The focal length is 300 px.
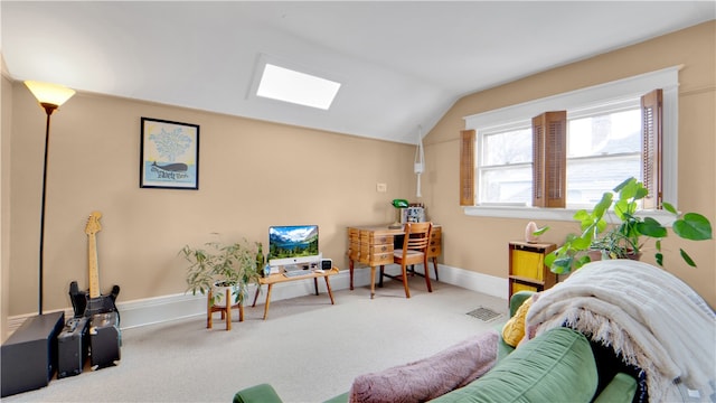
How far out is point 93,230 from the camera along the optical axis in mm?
2566

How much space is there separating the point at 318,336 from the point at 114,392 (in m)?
1.39

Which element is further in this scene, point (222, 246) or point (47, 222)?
point (222, 246)

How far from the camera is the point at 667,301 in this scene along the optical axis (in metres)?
0.98

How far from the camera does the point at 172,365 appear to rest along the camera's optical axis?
2152 millimetres

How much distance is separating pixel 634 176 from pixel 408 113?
8.25 feet

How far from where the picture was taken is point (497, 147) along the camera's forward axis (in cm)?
390

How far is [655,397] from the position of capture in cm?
81

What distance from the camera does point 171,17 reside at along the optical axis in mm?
2303

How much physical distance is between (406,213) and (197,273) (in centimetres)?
277

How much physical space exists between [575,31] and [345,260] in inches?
135

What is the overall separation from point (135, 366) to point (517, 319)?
2518 mm

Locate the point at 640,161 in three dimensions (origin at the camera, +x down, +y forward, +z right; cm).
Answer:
(-36, 272, 256)

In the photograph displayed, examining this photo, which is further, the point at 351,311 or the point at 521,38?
the point at 351,311

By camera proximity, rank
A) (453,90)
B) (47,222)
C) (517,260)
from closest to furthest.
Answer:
(47,222) < (517,260) < (453,90)

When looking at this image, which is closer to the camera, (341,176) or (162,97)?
(162,97)

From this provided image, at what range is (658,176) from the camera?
2480 mm

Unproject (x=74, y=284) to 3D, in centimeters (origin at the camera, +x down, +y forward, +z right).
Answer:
(68, 246, -231)

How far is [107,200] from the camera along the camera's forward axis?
2.68 m

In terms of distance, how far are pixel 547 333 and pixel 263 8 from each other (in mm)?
2627

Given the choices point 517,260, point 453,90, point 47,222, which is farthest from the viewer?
point 453,90

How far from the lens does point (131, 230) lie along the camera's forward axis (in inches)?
109

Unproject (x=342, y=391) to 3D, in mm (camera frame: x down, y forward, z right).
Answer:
(1200, 1904, -96)
